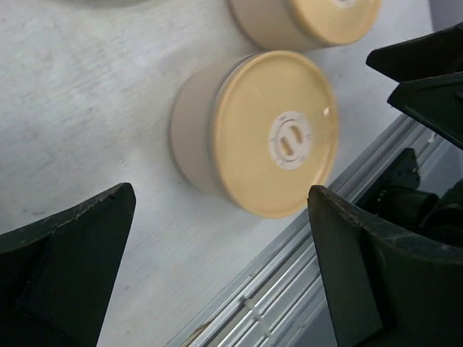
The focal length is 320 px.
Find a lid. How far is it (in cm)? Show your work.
Position in the image: (275, 124)
Edges: (275, 52), (275, 217)
Span in pixels = 217 - 52 = 165 px
Actual span ≈ 11.1 cm
Distance from the camera = focal length · actual span / span in pixels = 320 · 11.1 / 165 = 21.5 cm
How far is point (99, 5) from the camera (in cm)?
20.8
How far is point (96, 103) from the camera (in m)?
0.21
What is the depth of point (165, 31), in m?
0.24
